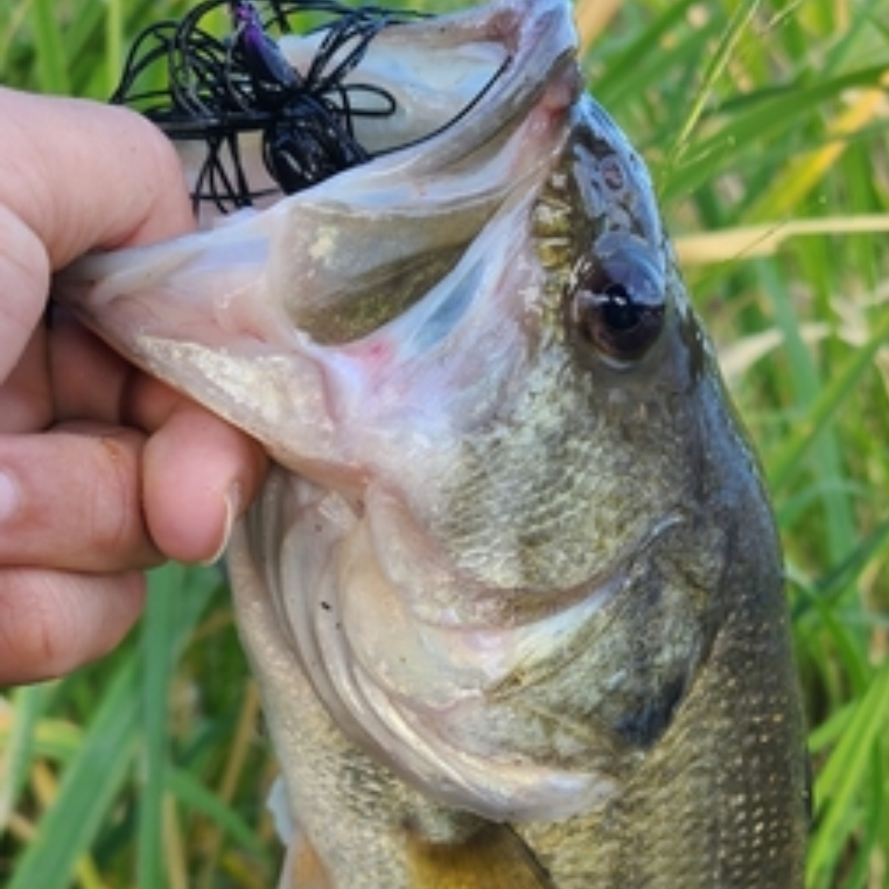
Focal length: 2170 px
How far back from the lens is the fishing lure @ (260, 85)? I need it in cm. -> It's 36.2 cm away.
